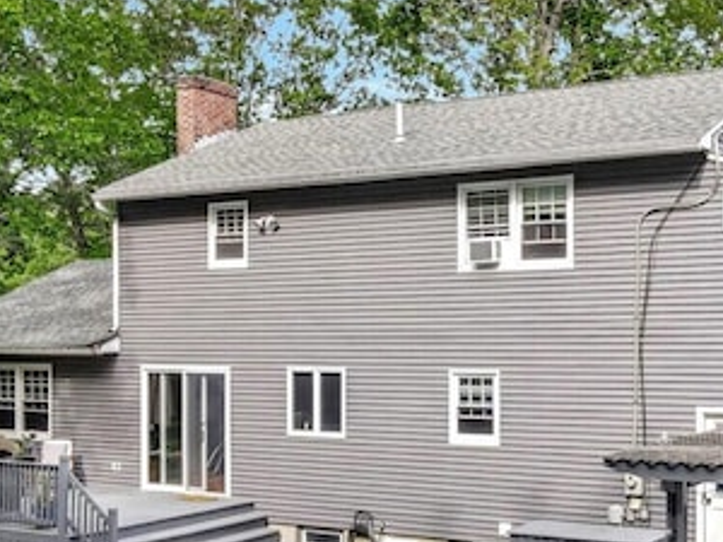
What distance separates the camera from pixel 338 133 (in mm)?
19168

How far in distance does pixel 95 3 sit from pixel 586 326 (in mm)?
22747

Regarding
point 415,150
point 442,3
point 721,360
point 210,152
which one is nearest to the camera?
point 721,360

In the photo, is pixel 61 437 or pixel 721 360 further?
pixel 61 437

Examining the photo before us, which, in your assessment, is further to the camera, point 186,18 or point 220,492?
point 186,18

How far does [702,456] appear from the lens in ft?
25.4

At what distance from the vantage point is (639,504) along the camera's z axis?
534 inches

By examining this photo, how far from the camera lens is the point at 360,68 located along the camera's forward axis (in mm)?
37033

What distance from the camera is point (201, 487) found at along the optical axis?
17.6 metres

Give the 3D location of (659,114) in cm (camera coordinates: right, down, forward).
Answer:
(426, -223, 1528)

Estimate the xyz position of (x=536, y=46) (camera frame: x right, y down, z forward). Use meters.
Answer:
(4.91, -6.24, 30.25)

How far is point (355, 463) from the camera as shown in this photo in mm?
16108

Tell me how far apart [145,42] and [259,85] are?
12.8 ft

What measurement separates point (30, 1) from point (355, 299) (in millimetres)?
16198

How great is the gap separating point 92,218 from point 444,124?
70.9 feet

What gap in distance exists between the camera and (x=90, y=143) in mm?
27876

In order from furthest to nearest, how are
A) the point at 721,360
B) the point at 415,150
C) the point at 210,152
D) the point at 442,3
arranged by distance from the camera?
the point at 442,3 → the point at 210,152 → the point at 415,150 → the point at 721,360

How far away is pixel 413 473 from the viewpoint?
15.5m

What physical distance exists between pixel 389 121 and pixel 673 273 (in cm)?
702

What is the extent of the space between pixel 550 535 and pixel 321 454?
4704mm

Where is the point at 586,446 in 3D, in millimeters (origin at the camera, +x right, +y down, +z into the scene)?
(3059, 2384, 14156)

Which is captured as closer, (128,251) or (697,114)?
(697,114)

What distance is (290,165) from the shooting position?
57.0ft
